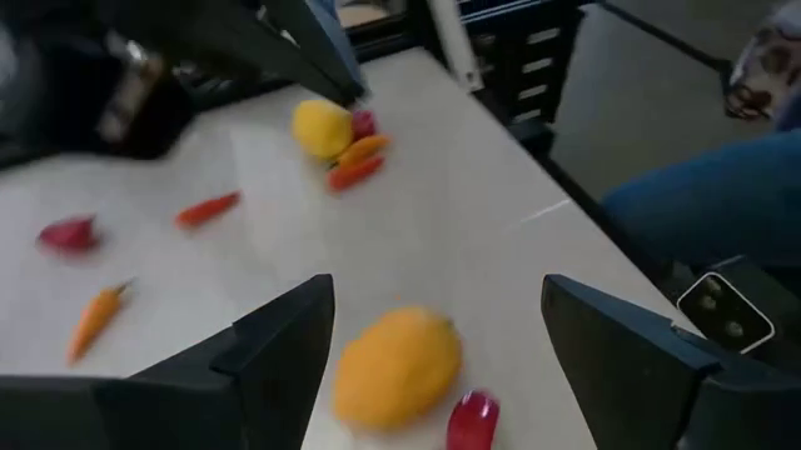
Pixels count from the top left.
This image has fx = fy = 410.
Could you tell me the side and height adjustment to line the gripper up with the lemon seen at (394, 368) (cm)? Round it.
=> Left 2 centimeters / down 8 centimeters
Determine if the end effector, advanced 13 centimeters along its pointing direction, would still be short of the lemon seen at (394, 368). Write 1 for yes and 0 for no.
=> 0
